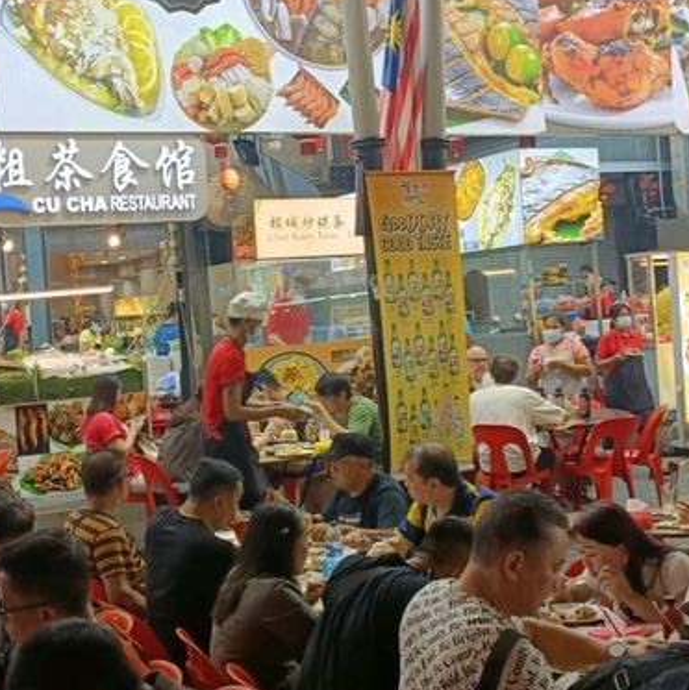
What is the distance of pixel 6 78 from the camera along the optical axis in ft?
23.0

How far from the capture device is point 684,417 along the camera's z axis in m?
12.2

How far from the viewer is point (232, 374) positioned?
7406 mm

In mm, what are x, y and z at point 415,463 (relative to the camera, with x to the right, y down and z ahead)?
(316, 529, 5168)

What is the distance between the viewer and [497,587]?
2903mm

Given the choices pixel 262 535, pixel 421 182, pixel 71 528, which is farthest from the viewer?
pixel 421 182

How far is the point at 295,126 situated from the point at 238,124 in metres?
0.44

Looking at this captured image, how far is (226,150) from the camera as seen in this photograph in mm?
12789

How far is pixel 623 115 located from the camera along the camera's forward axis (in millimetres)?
9128

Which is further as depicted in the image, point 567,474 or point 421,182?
point 567,474

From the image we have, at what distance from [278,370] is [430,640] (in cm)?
812

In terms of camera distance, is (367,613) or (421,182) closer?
(367,613)

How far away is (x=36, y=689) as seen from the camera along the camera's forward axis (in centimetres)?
209

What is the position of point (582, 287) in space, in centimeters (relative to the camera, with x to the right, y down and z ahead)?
(401, -98, 1961)

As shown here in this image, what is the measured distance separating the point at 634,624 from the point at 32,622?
2.05m

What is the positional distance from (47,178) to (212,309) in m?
7.65

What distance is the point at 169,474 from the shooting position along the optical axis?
25.9 feet

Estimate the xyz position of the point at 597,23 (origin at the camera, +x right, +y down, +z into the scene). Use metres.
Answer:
(1.97, -2.52, 9.00)

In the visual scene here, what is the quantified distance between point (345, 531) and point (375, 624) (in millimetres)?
2267

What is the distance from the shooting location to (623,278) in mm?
21199

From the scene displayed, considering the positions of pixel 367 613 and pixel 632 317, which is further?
pixel 632 317

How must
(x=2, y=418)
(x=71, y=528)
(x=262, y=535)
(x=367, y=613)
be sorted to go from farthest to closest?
1. (x=2, y=418)
2. (x=71, y=528)
3. (x=262, y=535)
4. (x=367, y=613)

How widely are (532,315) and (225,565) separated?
453 inches
